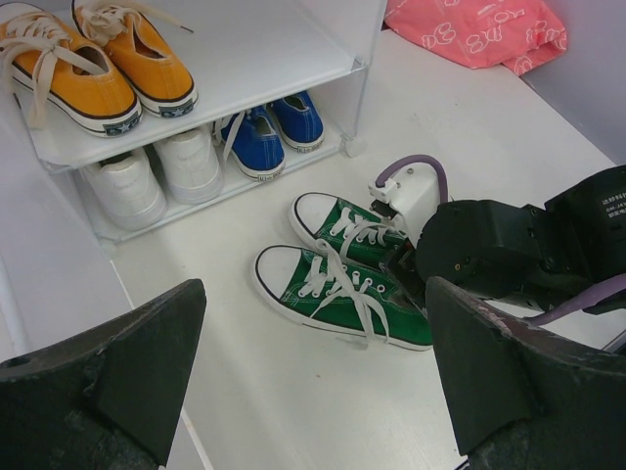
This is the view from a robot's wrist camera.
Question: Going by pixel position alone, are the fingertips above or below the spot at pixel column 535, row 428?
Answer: above

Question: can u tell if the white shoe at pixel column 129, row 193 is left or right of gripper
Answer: left

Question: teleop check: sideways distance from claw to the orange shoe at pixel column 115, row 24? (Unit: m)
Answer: 0.220 meters left

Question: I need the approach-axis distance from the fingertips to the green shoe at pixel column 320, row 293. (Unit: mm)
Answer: 162 millimeters

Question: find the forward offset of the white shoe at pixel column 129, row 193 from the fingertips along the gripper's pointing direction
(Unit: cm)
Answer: 24.8 centimeters

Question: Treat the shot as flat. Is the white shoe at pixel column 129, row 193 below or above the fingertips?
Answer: above

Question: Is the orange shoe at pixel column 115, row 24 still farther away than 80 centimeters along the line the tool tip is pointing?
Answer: no

